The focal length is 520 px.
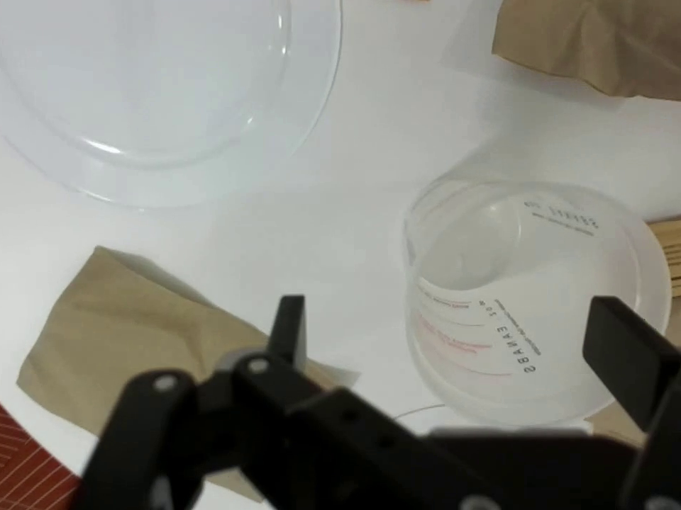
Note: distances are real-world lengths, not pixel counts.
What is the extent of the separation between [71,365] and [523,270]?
10.38 inches

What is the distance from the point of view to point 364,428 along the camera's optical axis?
88mm

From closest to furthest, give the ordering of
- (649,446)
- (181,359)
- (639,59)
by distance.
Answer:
(649,446) → (639,59) → (181,359)

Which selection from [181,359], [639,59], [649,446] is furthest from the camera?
[181,359]

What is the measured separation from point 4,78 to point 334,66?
0.535ft

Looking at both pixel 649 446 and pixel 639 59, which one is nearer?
pixel 649 446

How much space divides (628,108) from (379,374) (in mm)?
203

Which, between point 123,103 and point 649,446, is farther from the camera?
point 123,103

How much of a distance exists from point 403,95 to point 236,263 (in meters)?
0.128

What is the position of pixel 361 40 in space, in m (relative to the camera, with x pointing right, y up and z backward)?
(0.010, 0.107, -0.260)

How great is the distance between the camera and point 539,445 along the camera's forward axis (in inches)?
3.64

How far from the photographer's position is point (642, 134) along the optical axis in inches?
11.00

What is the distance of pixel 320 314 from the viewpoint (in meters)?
0.303

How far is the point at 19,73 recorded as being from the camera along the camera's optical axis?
10.20 inches

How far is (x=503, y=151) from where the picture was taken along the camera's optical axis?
0.279 metres

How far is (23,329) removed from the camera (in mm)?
300

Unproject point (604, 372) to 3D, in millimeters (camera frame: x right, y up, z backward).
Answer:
(75, -33, -146)

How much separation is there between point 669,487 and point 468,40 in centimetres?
23.8

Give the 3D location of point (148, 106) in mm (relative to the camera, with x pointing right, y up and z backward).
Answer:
(-97, 75, -265)

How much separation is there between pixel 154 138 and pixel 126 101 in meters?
0.022

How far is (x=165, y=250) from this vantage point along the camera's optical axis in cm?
28.9

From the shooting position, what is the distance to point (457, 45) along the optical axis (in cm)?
26.2

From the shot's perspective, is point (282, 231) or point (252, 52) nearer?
point (252, 52)
